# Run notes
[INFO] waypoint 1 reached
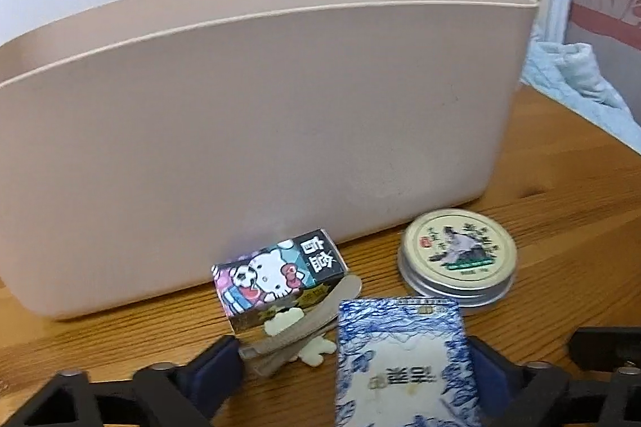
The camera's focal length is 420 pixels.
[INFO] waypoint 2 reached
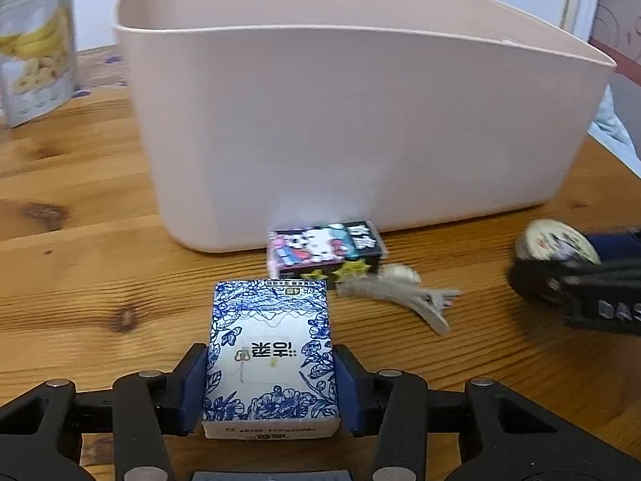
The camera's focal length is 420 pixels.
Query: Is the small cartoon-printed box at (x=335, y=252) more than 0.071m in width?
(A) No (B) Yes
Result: A
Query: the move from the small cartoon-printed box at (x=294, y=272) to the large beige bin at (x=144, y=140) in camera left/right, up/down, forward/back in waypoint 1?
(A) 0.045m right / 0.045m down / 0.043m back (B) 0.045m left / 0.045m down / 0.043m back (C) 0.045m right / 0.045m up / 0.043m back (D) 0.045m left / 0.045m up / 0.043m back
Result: D
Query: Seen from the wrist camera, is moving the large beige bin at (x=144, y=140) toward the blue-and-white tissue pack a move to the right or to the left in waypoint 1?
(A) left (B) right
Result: B
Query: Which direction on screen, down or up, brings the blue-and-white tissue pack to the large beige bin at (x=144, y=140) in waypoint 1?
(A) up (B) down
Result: A
